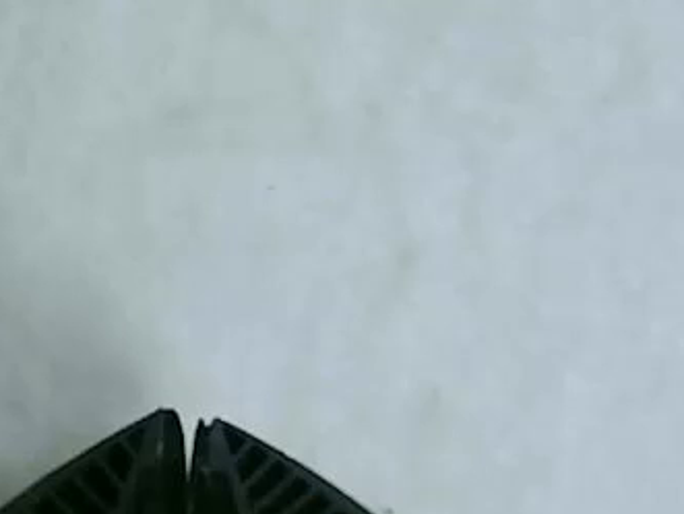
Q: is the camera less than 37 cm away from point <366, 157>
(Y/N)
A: Y.
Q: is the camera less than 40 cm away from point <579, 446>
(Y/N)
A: Y.
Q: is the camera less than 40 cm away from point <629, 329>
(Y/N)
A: Y.
